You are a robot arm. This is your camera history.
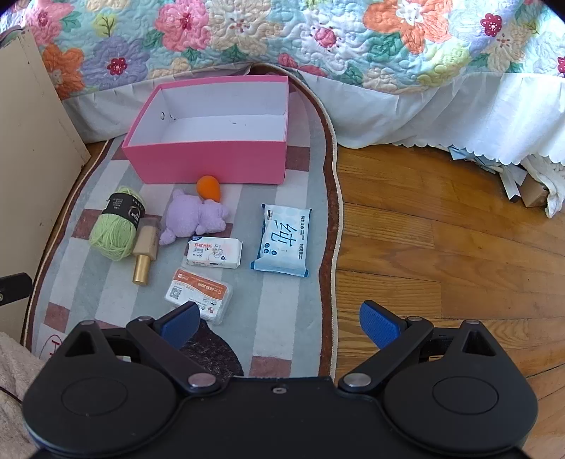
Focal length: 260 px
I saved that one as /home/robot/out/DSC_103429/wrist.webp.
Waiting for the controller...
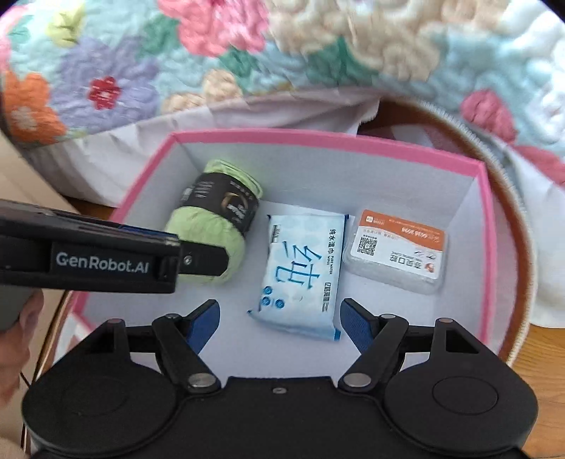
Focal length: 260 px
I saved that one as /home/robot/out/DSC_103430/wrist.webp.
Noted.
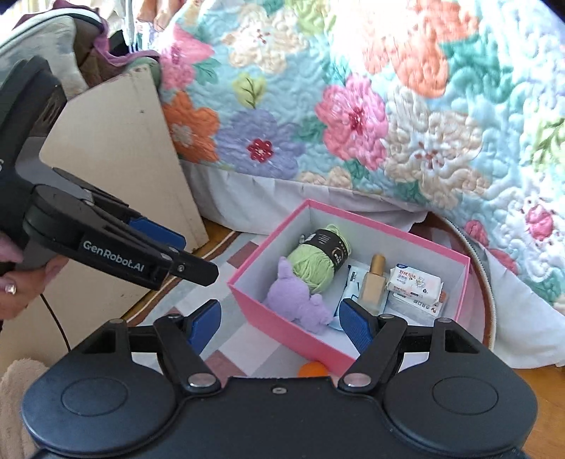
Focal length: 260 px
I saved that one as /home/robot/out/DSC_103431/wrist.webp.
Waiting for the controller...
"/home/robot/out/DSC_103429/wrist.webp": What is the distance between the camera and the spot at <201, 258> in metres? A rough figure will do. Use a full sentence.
Looking through the camera, the spot at <201, 258> is about 0.37 meters away.
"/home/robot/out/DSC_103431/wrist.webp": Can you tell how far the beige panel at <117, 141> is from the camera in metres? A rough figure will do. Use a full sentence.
From where the picture was taken, the beige panel at <117, 141> is about 0.30 meters away.
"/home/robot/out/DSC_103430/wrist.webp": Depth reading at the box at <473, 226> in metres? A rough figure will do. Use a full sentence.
Looking through the camera, the box at <473, 226> is about 0.14 meters away.
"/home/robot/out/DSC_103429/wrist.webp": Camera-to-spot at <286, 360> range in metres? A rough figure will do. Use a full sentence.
Seen from the camera, the spot at <286, 360> lies at a depth of 0.32 meters.
